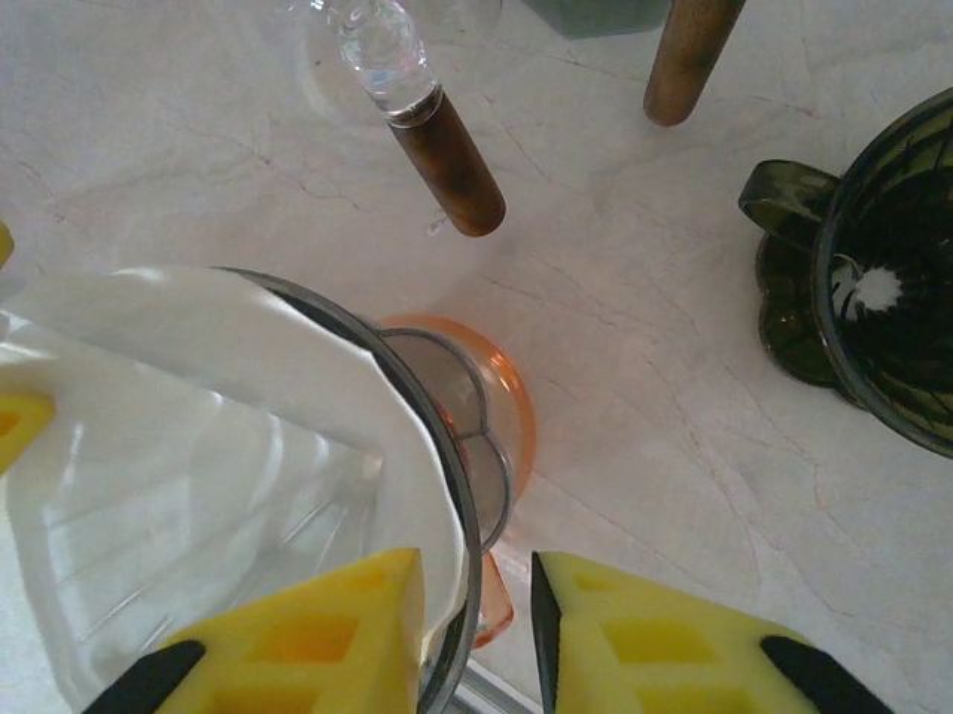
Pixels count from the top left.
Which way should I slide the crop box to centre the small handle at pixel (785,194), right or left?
right
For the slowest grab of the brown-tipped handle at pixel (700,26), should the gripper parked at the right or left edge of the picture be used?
left
